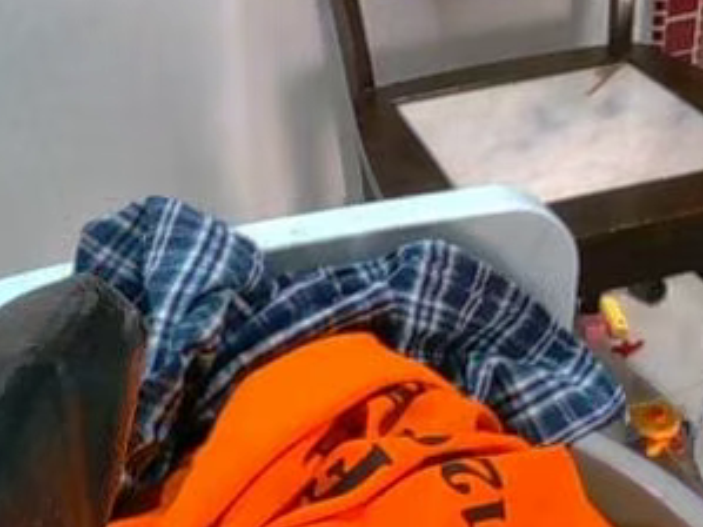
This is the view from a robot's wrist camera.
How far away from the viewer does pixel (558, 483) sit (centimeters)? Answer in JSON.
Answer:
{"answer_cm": 31.3}
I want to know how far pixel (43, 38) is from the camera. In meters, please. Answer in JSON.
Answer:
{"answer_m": 1.059}
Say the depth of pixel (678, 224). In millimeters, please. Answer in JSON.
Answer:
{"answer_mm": 803}
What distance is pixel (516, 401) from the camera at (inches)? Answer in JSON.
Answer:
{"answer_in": 15.0}
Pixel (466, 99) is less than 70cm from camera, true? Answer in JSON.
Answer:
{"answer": false}
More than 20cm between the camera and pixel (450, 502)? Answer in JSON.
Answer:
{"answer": true}
